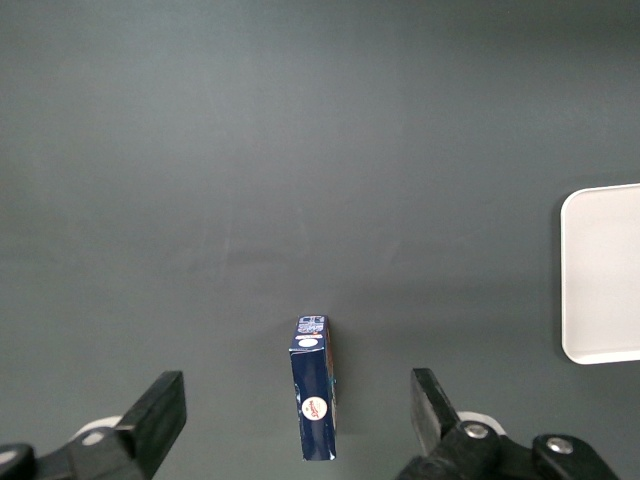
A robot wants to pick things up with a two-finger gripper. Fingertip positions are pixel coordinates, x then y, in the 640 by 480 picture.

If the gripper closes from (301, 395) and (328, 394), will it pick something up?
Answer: No

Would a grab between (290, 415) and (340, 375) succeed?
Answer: Yes

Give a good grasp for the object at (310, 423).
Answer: [[290, 396], [338, 392]]

